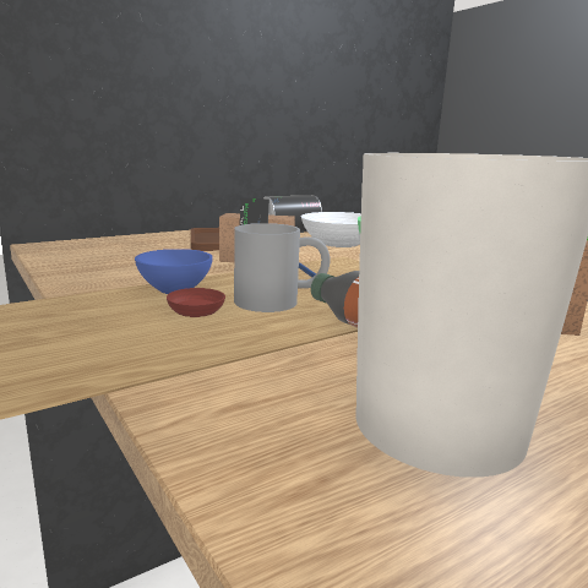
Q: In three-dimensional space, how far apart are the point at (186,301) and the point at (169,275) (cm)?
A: 4
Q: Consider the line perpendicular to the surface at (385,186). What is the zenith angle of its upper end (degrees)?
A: 88
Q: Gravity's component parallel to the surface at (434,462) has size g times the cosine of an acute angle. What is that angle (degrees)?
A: 3
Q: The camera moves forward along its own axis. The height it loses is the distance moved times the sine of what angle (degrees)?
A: 17
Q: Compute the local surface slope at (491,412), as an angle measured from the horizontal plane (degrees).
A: 87
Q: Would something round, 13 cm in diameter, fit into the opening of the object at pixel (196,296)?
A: No
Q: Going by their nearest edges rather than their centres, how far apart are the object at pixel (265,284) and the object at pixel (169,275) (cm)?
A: 4
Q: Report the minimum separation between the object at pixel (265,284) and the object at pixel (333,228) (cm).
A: 27
